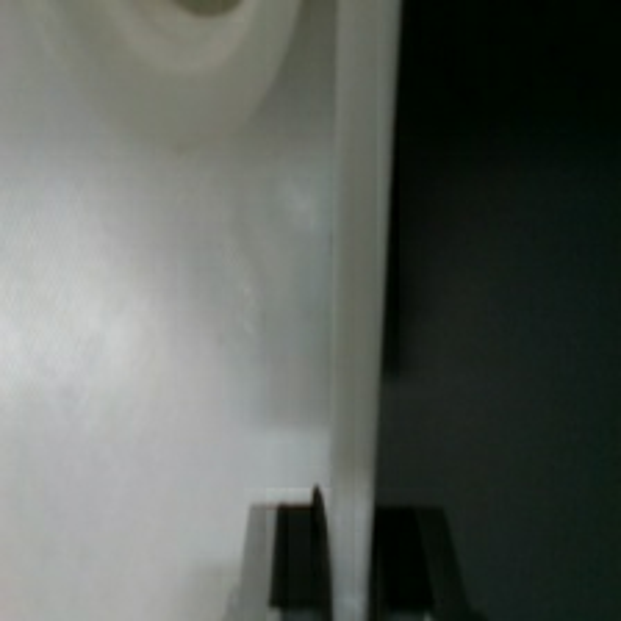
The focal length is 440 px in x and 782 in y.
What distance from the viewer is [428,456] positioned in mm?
106

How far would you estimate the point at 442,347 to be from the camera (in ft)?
0.32
